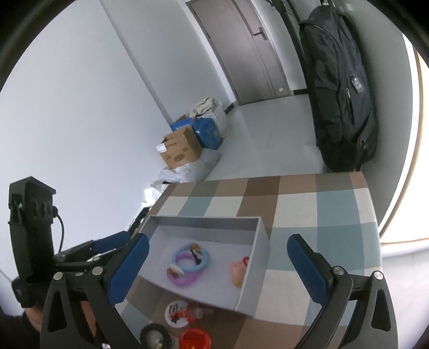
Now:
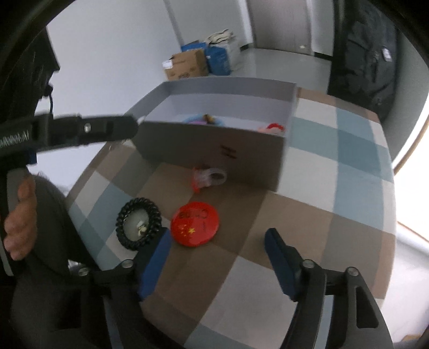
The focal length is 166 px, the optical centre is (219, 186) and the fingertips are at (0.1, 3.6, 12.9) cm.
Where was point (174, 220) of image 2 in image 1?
[181, 340]
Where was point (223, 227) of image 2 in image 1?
[215, 345]
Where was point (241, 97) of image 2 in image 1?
[216, 230]
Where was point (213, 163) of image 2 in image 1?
[200, 303]
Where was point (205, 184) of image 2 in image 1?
[197, 317]
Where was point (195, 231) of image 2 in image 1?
[195, 348]
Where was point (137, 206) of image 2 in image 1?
[152, 329]
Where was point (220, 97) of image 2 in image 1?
[199, 230]
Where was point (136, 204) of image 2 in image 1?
[152, 328]
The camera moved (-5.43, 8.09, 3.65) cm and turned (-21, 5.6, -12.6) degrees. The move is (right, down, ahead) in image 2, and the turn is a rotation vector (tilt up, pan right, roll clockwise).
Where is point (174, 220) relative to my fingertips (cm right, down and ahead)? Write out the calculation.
Same point in image 1: (181, 340)
Lens distortion: too large to triangulate
Depth by eye ≈ 13.9 cm
Right of the camera ≈ -3.8 cm
Down from the camera ≈ 3.0 cm
From the fingertips = (right, down, depth) − fingertips = (-3.8, 3.0, 13.9) − (0.1, 3.6, 12.9) = (-3.9, -0.6, 1.0) cm
Between the fingers? maybe
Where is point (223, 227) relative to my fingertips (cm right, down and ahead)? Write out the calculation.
Same point in image 1: (215, 345)
Lens distortion: too large to triangulate
Depth by eye ≈ 13.4 cm
Right of the camera = (x − centre x) × depth ÷ focal length = (223 − 219) × 13.4 ÷ 166 = 0.3 cm
Down from the camera = (y − centre y) × depth ÷ focal length = (227 − 186) × 13.4 ÷ 166 = 3.3 cm
From the fingertips = (right, down, depth) − fingertips = (0.3, 3.3, 13.4) − (0.1, 3.6, 12.9) = (0.2, -0.3, 0.5) cm
Between the fingers? maybe
